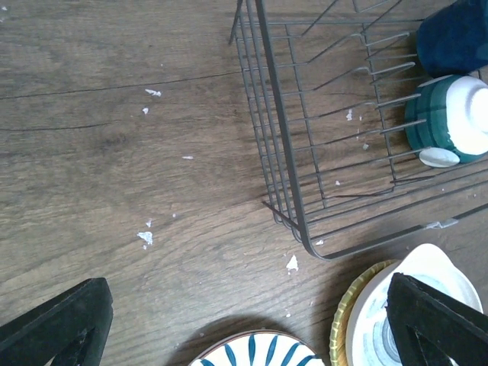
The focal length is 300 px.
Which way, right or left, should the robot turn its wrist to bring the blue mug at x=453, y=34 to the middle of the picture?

right

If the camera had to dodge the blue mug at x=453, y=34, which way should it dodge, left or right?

left

